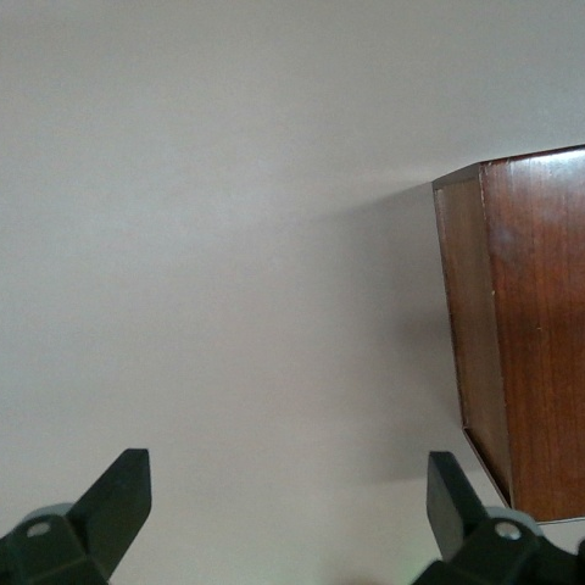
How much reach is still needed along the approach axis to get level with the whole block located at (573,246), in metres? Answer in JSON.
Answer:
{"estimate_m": 0.249}
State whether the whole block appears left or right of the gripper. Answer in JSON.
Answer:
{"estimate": "right"}
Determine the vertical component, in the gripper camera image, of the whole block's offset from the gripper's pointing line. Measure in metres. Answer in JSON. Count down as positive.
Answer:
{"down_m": -0.085}
